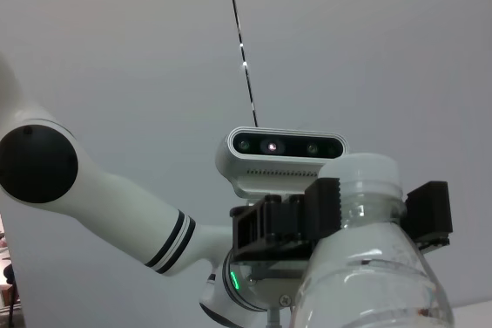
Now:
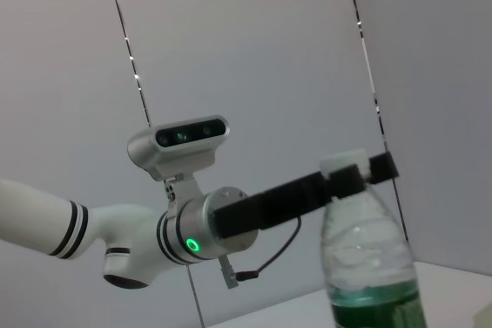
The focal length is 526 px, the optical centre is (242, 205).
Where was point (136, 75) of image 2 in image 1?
[244, 62]
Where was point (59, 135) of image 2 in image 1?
[162, 125]
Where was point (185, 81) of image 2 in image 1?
[296, 71]
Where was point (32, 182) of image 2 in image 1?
[133, 172]
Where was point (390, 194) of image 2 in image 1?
out of view
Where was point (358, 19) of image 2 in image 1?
out of view
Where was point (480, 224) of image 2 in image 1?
out of view
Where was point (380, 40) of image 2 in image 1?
out of view
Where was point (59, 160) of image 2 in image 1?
[161, 150]
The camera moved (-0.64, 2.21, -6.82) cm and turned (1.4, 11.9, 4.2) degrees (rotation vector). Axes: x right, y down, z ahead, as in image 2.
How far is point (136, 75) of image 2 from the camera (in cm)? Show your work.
Same point in image 1: (244, 62)
Lens distortion: small
Without the rotation = (244, 62) rotated by (-1.4, -11.9, -4.2) degrees = (123, 77)
Disparity in x = 123 − 136 = -13 px
Pixels from centre = 123 − 242 = -119 px
Depth = (focal length × move right − pixels from centre × move ahead) ÷ disparity = (526 × (-0.64) − (-119) × (-6.82)) ÷ (-13) = (-336.64 − 811.58) ÷ (-13) = -1148.22 ÷ (-13) = 88.3 cm
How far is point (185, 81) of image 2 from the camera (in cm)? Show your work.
Same point in image 1: (296, 71)
Lens distortion: small
Without the rotation = (296, 71) rotated by (-1.4, -11.9, -4.2) degrees = (177, 85)
Disparity in x = 177 − 185 = -8 px, too small to triangulate
Depth by eye ≈ 89.0 cm
